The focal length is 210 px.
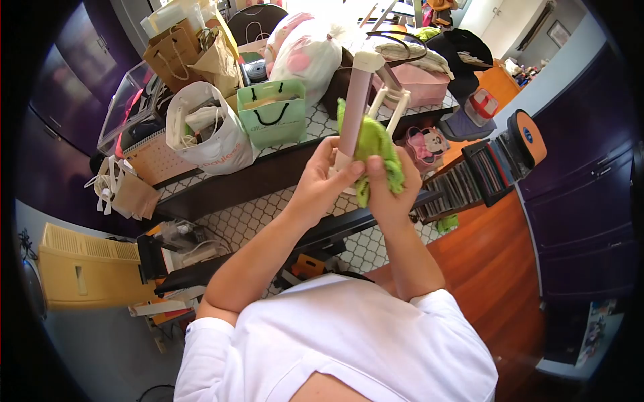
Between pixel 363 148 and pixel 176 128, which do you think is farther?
pixel 176 128

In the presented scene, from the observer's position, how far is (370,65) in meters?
0.156

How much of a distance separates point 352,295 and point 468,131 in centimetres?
92.0

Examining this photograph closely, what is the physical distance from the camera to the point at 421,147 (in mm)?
713

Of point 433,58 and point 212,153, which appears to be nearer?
point 212,153

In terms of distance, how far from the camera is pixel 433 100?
0.609 m

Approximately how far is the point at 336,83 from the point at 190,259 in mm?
874

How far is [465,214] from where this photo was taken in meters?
1.449

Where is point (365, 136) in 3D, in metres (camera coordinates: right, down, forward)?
(0.035, -0.061, 0.215)

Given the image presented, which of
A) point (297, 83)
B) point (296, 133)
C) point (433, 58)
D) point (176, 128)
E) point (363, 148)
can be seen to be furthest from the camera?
point (433, 58)

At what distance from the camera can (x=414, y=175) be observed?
21.2 centimetres

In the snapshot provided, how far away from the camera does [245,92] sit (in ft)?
1.344

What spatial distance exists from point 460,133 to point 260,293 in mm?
955

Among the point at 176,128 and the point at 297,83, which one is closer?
the point at 176,128

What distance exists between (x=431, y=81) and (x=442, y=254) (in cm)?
128.8

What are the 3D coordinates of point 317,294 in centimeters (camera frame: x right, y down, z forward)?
(-2.0, 13.5, 25.1)

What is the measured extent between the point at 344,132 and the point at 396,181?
3.01 inches

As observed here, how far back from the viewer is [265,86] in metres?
0.409

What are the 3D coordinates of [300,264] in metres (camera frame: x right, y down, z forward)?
(-0.099, 0.217, 0.598)

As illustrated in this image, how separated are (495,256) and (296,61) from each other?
183.0cm

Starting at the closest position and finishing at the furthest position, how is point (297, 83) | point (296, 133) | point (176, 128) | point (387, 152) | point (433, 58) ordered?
point (387, 152) < point (176, 128) < point (297, 83) < point (296, 133) < point (433, 58)

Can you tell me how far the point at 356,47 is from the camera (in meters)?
0.732

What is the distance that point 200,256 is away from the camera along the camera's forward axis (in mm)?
702
